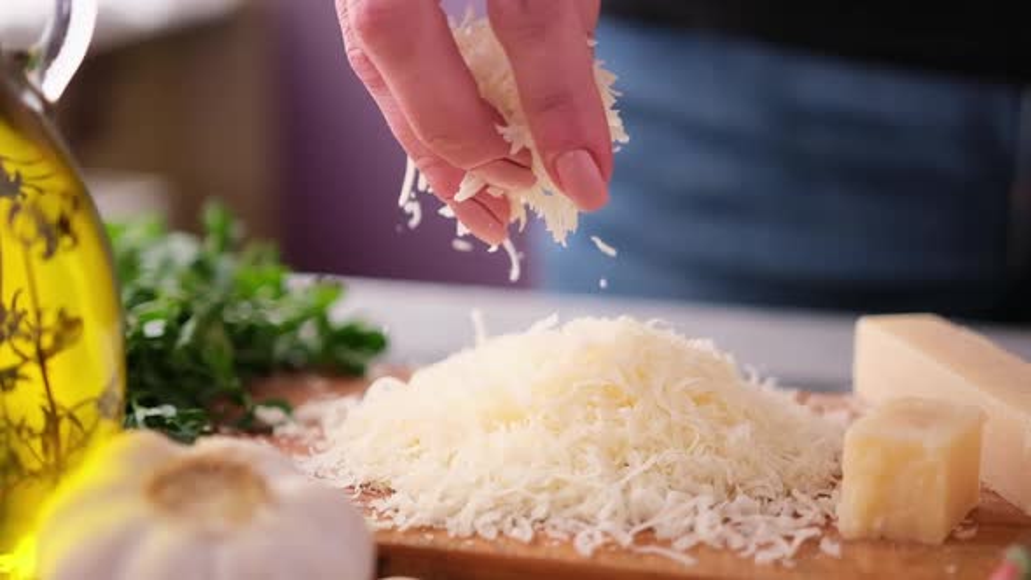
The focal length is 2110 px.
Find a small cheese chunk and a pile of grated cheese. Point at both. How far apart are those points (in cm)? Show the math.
Small cheese chunk: at (911, 470), depth ~ 55.2 cm
Pile of grated cheese: at (588, 444), depth ~ 57.9 cm
Offset across the image ~ 8.4 cm
Depth offset = 57.9 - 55.2 = 2.7 cm
Straight-line distance = sqrt(offset across the image**2 + depth offset**2) = sqrt(8.4**2 + 2.7**2) = 8.8 cm
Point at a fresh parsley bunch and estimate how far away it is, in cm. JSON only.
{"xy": [221, 324], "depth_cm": 70.9}
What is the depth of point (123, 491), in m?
0.479
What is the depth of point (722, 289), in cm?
94.2
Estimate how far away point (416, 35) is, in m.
0.539
